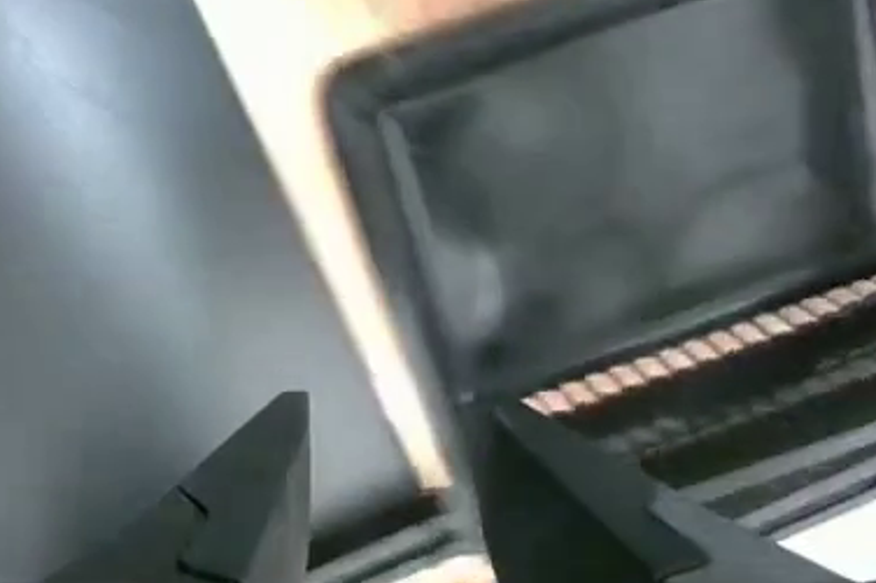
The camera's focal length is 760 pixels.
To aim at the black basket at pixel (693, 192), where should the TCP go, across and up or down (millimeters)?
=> right 107 millimetres, up 3 millimetres
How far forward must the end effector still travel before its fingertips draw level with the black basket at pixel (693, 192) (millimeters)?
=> 155 millimetres
